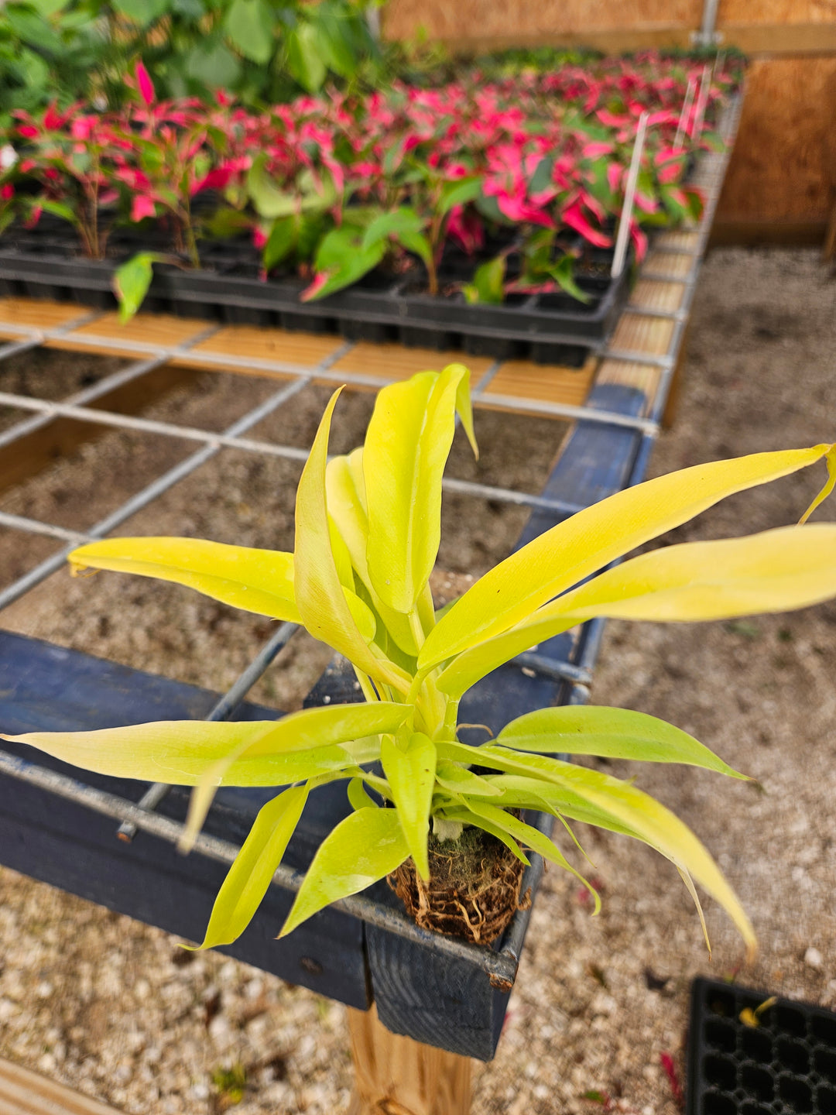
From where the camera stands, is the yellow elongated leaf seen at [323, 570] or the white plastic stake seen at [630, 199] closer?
yellow elongated leaf

